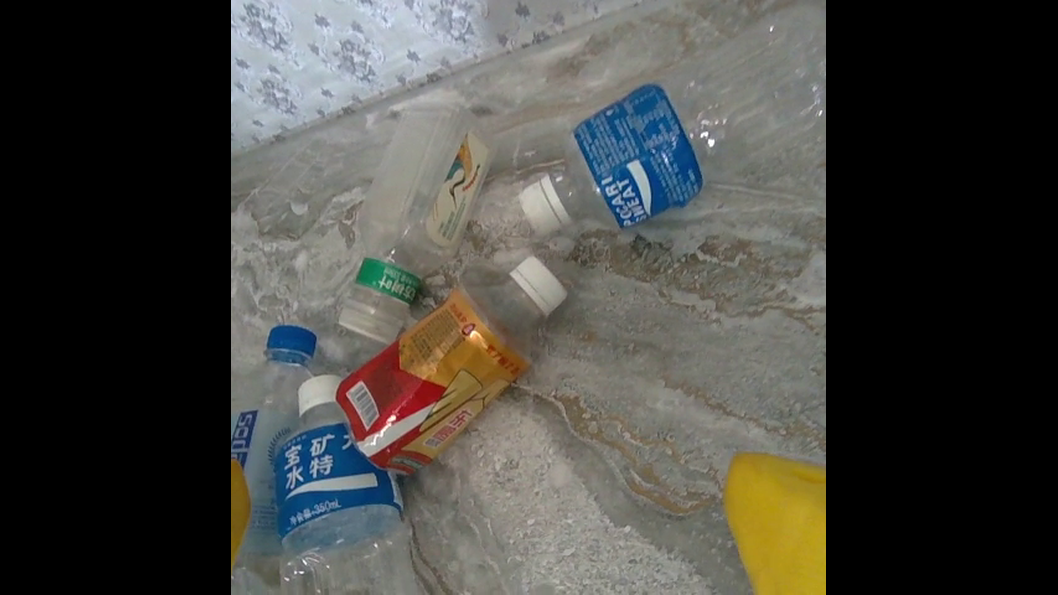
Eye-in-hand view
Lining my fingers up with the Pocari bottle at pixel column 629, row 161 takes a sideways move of 7.1 cm to the right.
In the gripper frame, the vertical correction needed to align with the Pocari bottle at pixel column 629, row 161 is 3.2 cm up.
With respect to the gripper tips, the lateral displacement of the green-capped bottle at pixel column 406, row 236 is 4.7 cm to the left.
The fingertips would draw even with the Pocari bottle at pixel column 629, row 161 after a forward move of 17.0 cm.
